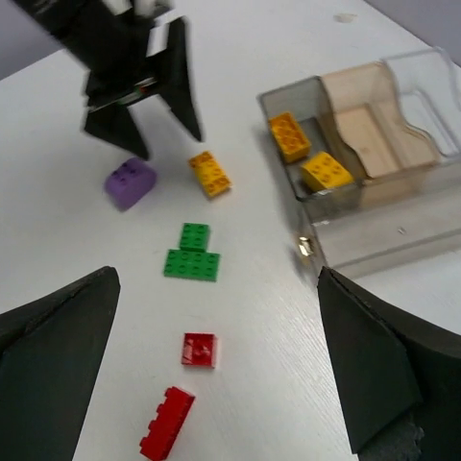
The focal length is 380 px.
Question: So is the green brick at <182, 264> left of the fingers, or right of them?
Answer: left

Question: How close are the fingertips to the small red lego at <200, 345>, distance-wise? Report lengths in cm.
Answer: 26 cm

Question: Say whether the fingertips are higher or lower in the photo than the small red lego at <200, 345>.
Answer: higher

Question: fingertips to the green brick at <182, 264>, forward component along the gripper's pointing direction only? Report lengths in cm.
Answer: 17 cm

